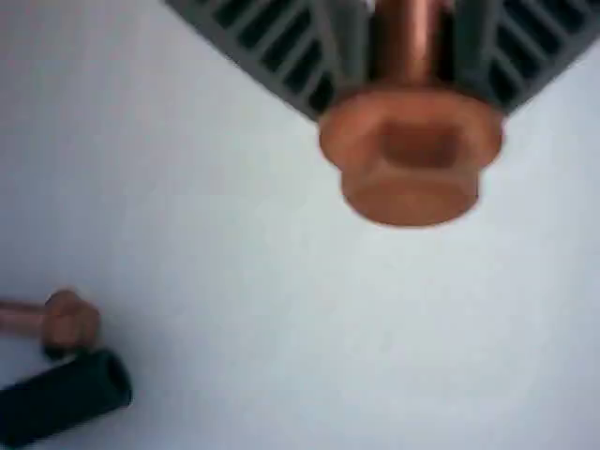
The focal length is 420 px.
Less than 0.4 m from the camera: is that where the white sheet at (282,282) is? yes
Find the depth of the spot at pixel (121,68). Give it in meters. Approximately 0.253 m.
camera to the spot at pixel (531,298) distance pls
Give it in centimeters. It's about 27.1 cm away.
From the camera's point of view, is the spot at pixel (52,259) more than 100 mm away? yes
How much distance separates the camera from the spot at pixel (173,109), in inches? Close to 10.1 in.
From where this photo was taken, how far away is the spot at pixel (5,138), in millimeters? I'd say 260 mm.
